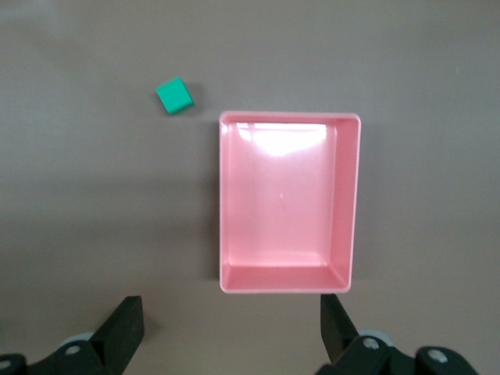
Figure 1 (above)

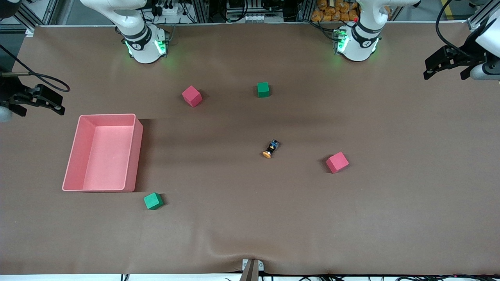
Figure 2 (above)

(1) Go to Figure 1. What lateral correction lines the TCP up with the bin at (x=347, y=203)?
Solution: right 0.194 m
